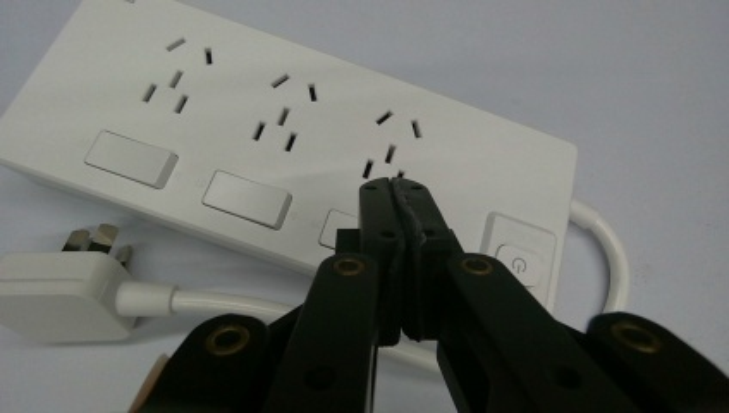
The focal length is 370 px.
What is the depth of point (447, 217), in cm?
14.2
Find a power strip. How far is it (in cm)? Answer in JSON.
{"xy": [181, 116], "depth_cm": 14.0}
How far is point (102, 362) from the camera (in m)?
0.137
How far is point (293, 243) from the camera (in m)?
0.133
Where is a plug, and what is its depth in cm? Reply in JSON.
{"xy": [59, 286], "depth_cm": 10.9}
